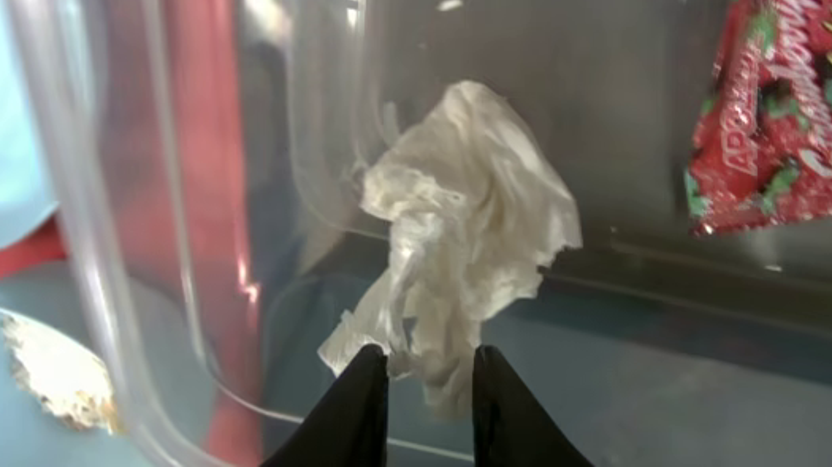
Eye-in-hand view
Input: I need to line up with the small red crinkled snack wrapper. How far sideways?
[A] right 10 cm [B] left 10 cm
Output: [A] right 10 cm
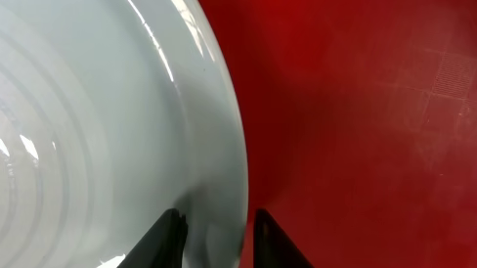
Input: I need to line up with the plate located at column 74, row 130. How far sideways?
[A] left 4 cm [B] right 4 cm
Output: [A] left 4 cm
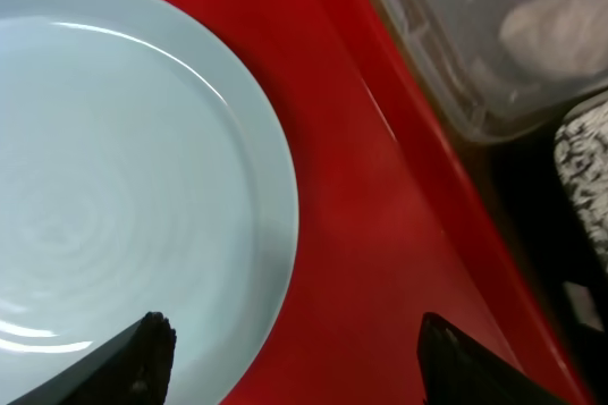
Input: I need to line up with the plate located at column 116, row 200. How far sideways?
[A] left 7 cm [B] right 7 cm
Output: [A] left 7 cm
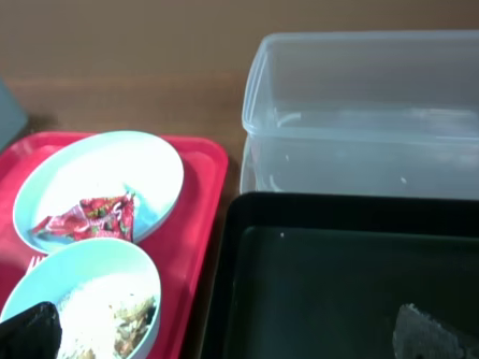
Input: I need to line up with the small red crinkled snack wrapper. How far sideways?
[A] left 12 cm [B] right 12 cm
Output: [A] left 12 cm
